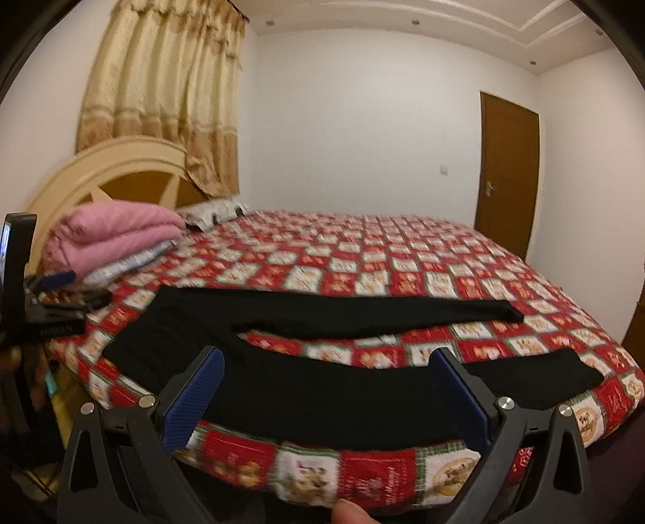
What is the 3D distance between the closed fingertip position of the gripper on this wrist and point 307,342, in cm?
29.6

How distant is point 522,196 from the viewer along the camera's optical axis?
6.931 ft

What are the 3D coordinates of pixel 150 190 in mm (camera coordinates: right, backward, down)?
(-956, -1057, -475)

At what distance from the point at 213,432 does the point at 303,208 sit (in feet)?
8.24

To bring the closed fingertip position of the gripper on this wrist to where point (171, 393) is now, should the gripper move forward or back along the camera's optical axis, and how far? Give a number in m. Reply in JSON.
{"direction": "back", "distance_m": 0.054}

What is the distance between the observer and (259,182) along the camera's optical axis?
2.51 m

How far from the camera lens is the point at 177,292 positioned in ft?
1.73

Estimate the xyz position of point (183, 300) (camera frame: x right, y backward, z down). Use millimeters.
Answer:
(-320, -497, 52)

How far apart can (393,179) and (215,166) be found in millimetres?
1707

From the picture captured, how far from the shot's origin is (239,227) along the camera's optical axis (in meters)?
1.24

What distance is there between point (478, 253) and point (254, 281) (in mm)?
896

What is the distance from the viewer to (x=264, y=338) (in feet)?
1.35

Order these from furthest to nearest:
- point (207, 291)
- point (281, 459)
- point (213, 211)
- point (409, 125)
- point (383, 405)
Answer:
1. point (409, 125)
2. point (213, 211)
3. point (207, 291)
4. point (383, 405)
5. point (281, 459)

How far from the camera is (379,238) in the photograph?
1077 millimetres

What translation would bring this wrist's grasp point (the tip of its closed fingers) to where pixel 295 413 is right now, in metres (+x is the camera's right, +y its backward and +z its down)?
(-0.037, -0.145, 0.134)

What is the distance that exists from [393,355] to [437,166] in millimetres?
2491

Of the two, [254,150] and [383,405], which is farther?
[254,150]

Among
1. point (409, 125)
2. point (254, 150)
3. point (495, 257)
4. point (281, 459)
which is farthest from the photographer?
point (254, 150)

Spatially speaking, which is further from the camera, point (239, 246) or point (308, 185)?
point (308, 185)

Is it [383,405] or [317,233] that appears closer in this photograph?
[383,405]

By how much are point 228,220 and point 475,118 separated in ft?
8.77

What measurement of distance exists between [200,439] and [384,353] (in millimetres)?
306

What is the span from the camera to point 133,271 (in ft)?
2.09

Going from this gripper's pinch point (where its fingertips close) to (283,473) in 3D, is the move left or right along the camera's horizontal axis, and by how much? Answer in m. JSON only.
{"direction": "left", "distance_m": 0.047}

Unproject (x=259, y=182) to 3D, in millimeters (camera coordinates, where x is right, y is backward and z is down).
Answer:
(-719, -2515, -1034)

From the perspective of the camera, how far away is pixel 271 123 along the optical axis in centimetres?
224.6

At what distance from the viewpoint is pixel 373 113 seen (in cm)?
209.8
